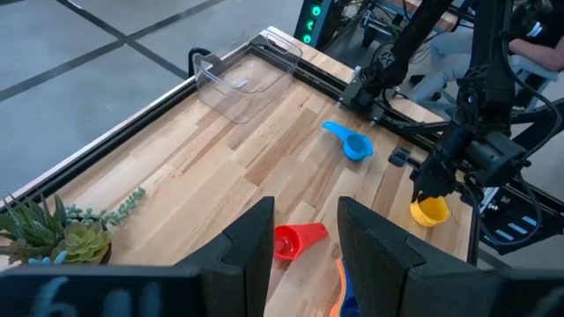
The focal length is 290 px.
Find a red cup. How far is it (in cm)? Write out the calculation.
Pixel: (296, 237)
Opposite edges: (299, 225), (301, 252)
Size in the image = sqrt((301 - 299)**2 + (252 - 225)**2) = 27 px
Real size ~ 4.9 cm
Depth = focal length * real size / size in the image = 290 * 4.9 / 27 = 52.6 cm
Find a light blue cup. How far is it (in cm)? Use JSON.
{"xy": [357, 144], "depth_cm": 69.1}
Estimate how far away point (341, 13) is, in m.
2.263
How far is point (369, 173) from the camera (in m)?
0.685
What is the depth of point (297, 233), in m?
0.516
